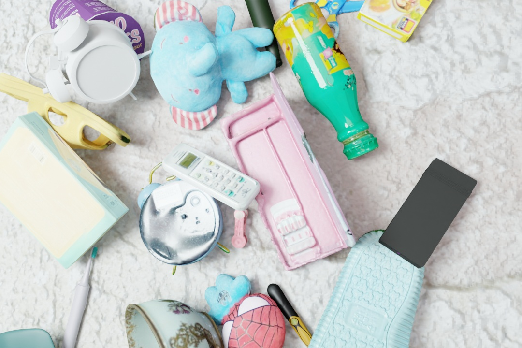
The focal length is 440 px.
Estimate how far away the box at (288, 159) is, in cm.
56.7
